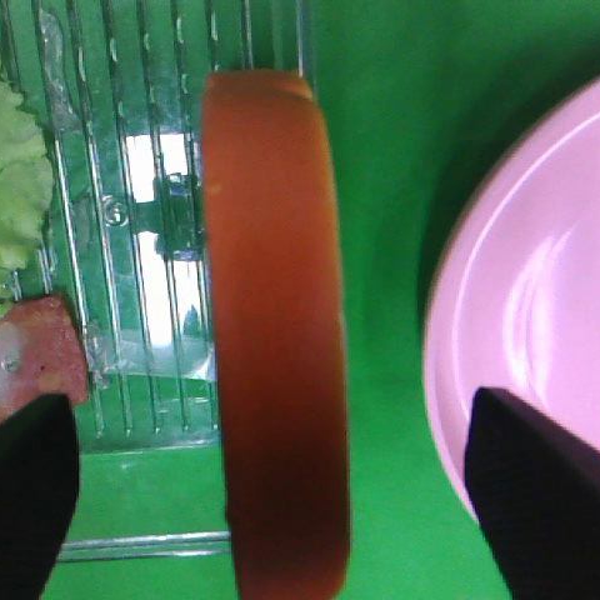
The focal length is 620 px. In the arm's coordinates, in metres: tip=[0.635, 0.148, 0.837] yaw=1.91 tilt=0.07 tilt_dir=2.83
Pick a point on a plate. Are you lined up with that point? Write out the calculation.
Plate: pixel (551, 311)
Going straight down, the gripper lands at: (269, 434)
Offset right in the image ≈ 0.108 m
Offset up in the image ≈ -0.013 m, ignoring height (the point only appears above the landing spot because of the viewpoint)
Image right, in the arm's axes = (cos(yaw), sin(yaw)) = (cos(1.91), sin(1.91)) = (-0.333, 0.943)
Image up, in the arm's axes = (-sin(yaw), cos(yaw)) = (-0.943, -0.333)
Move = offset right * image right + offset up * image up = 0.108 * (-0.333, 0.943) + (-0.013) * (-0.943, -0.333) = (-0.024, 0.106) m
Target = tip + move = (0.635, 0.148) + (-0.024, 0.106) = (0.611, 0.254) m
Distance to move = sqrt((-0.024)^2 + 0.106^2) = 0.109 m
Lined up (within 0.02 m)? 0.109 >= 0.02, so no
